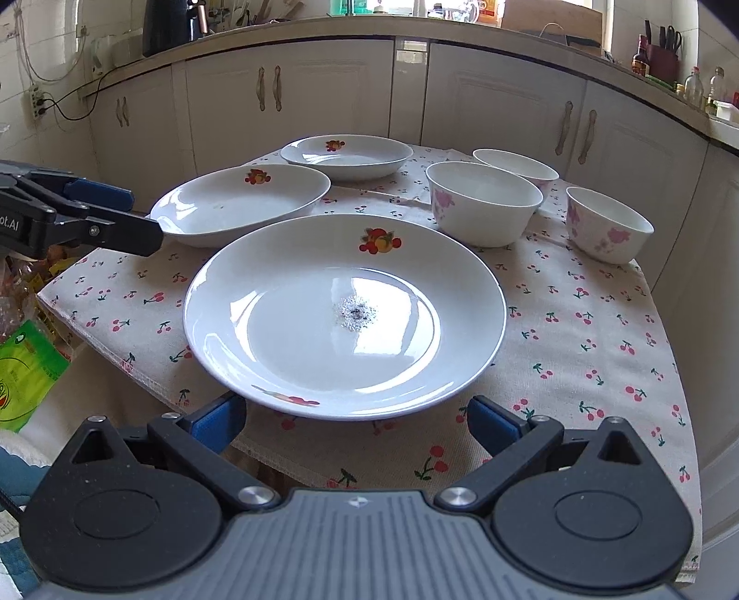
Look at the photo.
Is the camera more than 50 centimetres away from the cherry-print cloth at [578, 333]? True or false?
Answer: False
Which is the closer of the two, point [204, 328] or point [307, 292]? Reply in plain English.
Answer: Measured from the camera, the closer of point [204, 328] and point [307, 292] is point [204, 328].
If I drew a straight line from point [107, 201] to the cherry-print cloth at [578, 333], how long would it be? Report lengths in cm. Reply in plain English.
Answer: The straight-line distance between point [107, 201] and the cherry-print cloth at [578, 333] is 35.3 centimetres.
Depth check: is point [394, 285] in front of point [100, 213] from the camera's point of view? True or false?
Answer: False
Which is nearer in depth, point [80, 230] or point [263, 266]? Reply in plain English.
Answer: Weighing point [80, 230] against point [263, 266] for camera distance, the nearer is point [80, 230].
How far into the scene is point [107, 201], counting from the camera? Report lengths in cm. Reply in plain English.
Answer: Along the camera's viewing axis, point [107, 201] is 19.1 centimetres out.
How long would a straight line from point [100, 213] to point [394, 285] be? Report lengths in cm. Reply in plain English.
Answer: The 3D distance between point [100, 213] and point [394, 285] comes to 18.3 centimetres.
